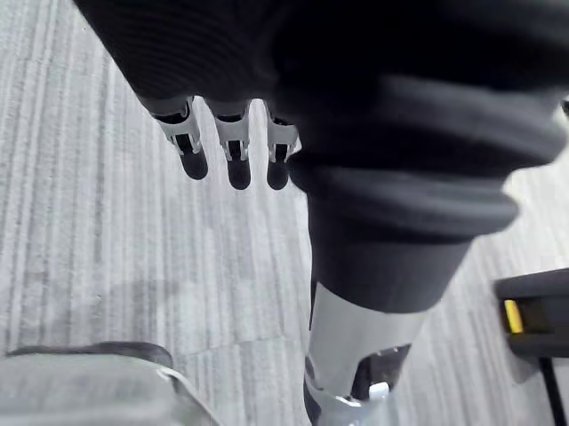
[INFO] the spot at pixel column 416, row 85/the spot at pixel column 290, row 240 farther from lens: The spot at pixel column 290, row 240.
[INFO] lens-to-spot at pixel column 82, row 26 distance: 431 mm.
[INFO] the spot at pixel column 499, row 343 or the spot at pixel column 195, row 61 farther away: The spot at pixel column 499, row 343.
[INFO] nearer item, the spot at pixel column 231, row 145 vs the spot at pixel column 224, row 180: The spot at pixel column 231, row 145.
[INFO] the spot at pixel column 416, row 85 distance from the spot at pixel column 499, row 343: 1247 mm.
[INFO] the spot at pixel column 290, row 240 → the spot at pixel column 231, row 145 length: 394 mm.
